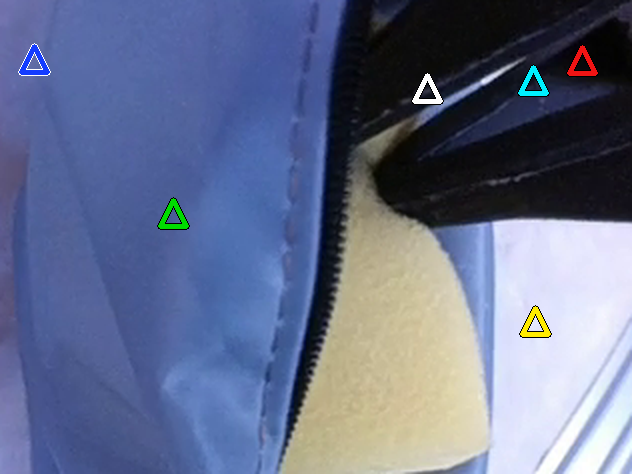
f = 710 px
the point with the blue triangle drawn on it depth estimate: 0.149 m
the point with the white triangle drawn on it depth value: 0.086 m
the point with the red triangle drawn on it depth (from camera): 0.093 m
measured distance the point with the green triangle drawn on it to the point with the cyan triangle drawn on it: 0.054 m
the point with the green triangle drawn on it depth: 0.073 m
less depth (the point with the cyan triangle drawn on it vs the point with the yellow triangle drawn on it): the point with the cyan triangle drawn on it
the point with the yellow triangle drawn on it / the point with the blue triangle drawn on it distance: 0.198 m
